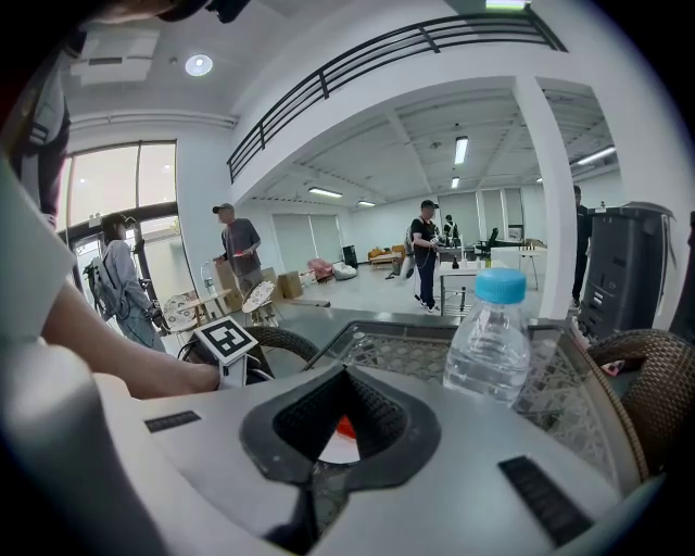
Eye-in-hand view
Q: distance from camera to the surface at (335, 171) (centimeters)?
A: 305 centimetres
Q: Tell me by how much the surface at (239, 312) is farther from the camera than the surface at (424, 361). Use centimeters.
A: 274 centimetres
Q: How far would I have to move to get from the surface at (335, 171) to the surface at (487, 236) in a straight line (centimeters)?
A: 515 centimetres
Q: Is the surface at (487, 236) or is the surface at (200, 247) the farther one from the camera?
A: the surface at (487, 236)
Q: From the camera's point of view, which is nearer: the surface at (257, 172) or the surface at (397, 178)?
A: the surface at (257, 172)
